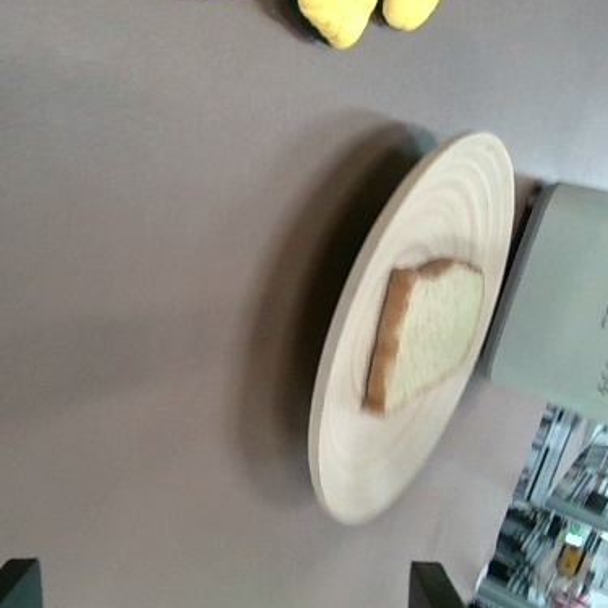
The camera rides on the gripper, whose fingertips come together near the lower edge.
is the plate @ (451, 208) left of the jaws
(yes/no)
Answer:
no
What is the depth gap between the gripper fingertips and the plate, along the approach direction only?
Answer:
32.1 centimetres
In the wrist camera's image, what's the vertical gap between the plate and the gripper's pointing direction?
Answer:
up 14.9 centimetres
